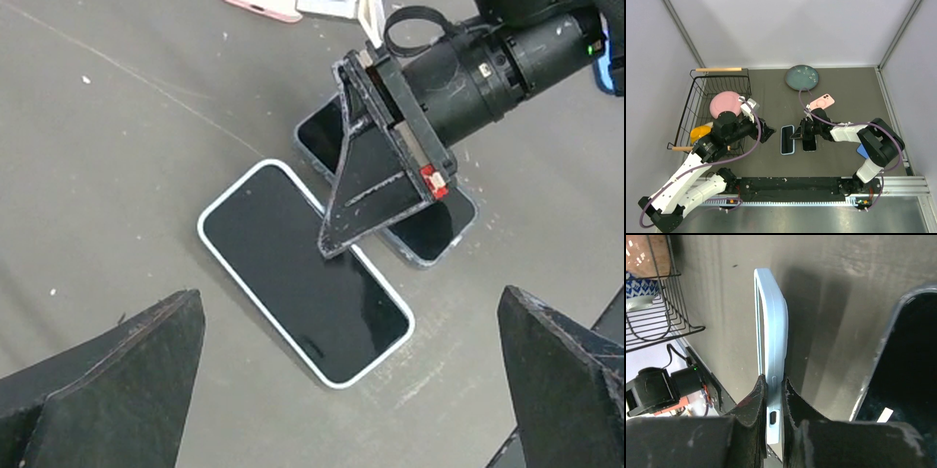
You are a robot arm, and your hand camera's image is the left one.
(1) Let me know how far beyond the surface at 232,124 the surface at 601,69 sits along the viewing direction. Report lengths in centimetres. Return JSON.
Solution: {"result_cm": 8.9}
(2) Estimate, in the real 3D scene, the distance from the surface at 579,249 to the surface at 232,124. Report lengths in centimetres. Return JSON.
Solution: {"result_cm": 30.1}
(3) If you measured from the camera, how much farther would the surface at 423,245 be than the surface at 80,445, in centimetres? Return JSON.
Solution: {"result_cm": 34.2}
